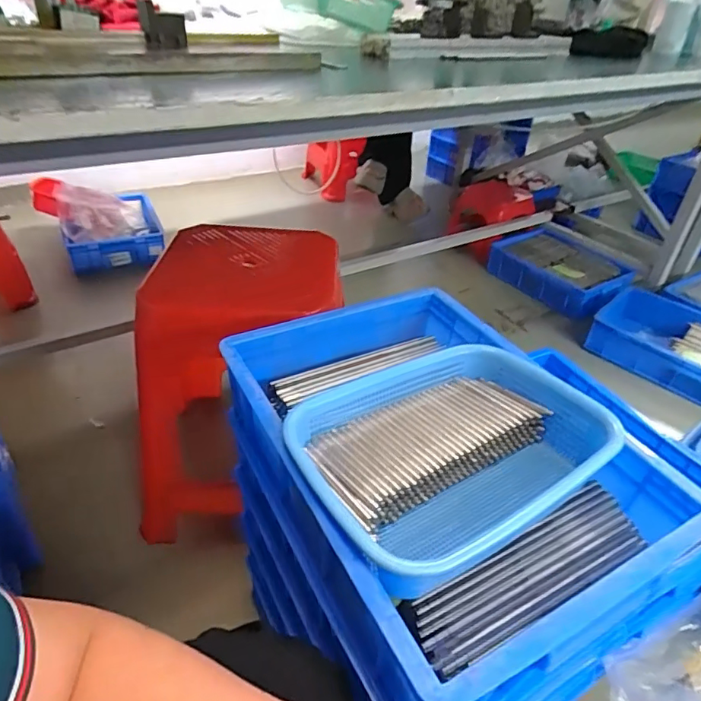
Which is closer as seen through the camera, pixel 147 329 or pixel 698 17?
pixel 147 329

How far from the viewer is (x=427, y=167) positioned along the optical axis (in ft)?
8.557

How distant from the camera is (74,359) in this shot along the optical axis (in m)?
1.131

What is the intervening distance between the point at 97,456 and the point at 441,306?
2.691 ft

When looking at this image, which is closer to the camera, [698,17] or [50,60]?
[50,60]

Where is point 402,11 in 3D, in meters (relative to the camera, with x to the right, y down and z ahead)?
(0.122, -0.795, 1.191)

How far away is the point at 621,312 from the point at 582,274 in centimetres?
17.6

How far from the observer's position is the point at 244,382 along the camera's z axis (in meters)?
0.510

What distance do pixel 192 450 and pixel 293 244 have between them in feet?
1.860

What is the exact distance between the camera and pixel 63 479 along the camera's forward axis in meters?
1.050

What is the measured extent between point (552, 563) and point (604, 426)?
0.438ft

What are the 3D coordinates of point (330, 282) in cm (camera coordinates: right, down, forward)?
(-3.0, -10.0, 74.7)

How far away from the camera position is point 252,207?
2122 mm

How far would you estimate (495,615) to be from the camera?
0.403 meters

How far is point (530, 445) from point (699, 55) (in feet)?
3.943

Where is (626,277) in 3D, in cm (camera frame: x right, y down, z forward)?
(86.3, -22.7, 159.1)

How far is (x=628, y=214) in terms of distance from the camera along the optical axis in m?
2.163

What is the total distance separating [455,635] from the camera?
388mm

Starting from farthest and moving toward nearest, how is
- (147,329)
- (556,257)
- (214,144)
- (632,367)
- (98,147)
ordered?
(556,257) > (632,367) > (147,329) > (214,144) > (98,147)

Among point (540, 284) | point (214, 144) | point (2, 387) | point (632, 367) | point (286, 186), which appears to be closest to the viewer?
point (214, 144)

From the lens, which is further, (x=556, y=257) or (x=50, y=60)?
(x=556, y=257)

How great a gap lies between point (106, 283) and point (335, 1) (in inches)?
48.69

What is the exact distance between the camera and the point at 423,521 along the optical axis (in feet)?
1.523
